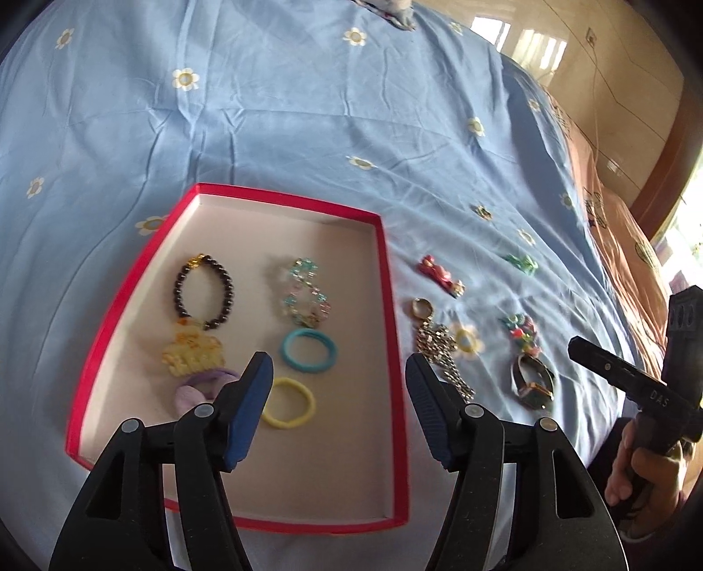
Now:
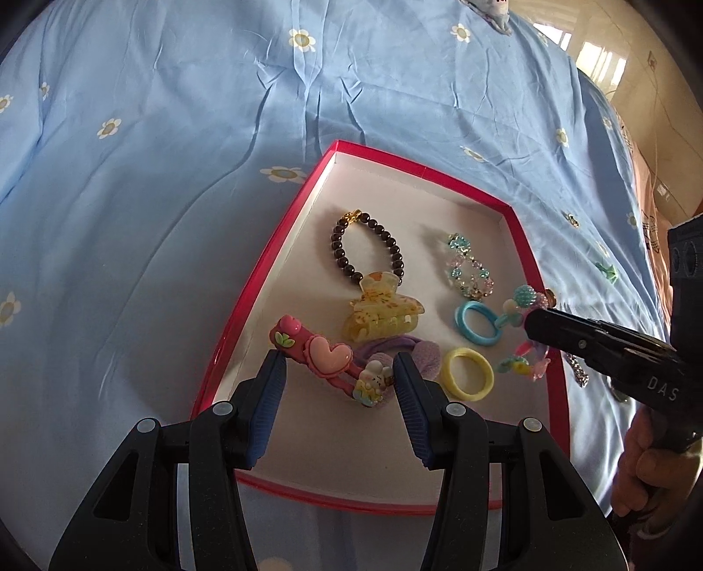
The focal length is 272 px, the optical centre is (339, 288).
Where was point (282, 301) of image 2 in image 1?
[132, 345]
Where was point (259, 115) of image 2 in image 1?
[149, 162]
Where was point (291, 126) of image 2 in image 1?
[175, 169]
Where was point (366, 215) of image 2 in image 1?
[208, 257]
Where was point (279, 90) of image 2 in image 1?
[167, 133]
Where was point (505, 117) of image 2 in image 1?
[405, 117]
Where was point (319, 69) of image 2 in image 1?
[202, 105]
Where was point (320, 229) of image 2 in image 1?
[169, 277]
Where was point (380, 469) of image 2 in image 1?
hidden
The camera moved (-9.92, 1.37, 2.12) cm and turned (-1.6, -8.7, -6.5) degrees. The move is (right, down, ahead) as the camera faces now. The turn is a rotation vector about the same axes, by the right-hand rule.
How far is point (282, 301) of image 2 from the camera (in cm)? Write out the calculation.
In image 1: (132, 345)
Lens distortion: too large to triangulate
Depth by eye ≈ 15.9 cm
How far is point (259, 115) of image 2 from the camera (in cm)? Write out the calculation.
In image 1: (149, 162)
Lens distortion: too large to triangulate
Depth by eye ≈ 30.5 cm
